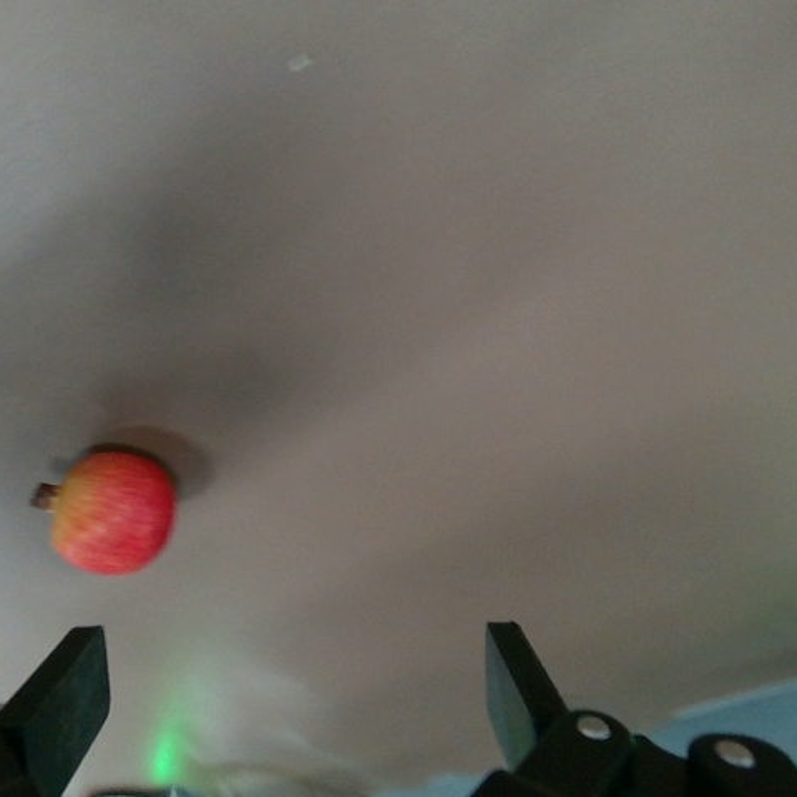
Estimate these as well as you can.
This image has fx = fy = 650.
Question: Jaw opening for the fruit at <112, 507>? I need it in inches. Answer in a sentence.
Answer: My estimate is 3.1 inches.

